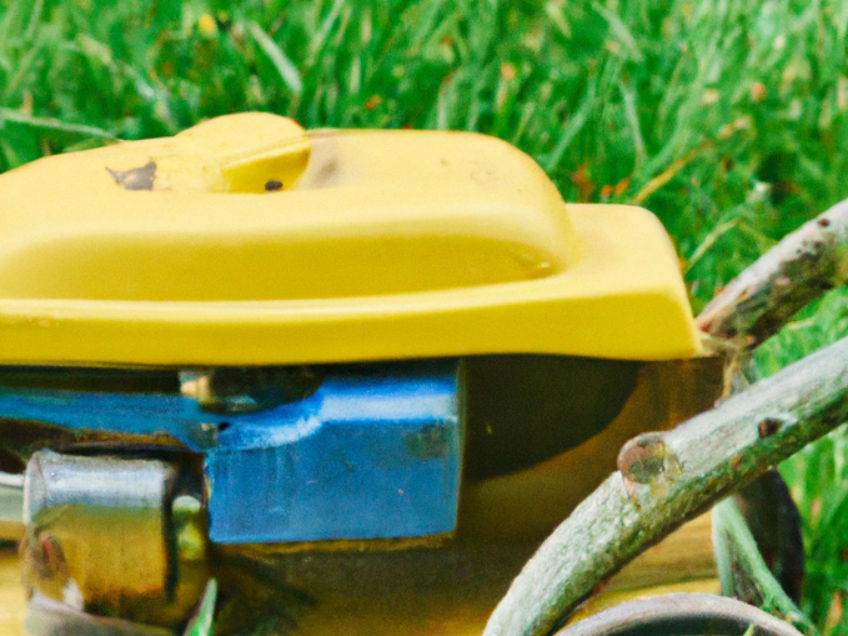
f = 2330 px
How far does the spot at (43, 562) lie from the point of view of this shot (mm)? Format: JSON
Answer:
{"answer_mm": 1208}
Depth estimate for the spot at (352, 517), please. Measure in mm. Format: JSON
Answer:
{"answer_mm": 1179}
How far from the camera would you say the blue metal component seen at (341, 464) is (mm)? Format: JSON
Answer:
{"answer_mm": 1168}
Let me know the depth of the chrome cylinder. Measure in mm. Format: JSON
Answer:
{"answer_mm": 1187}
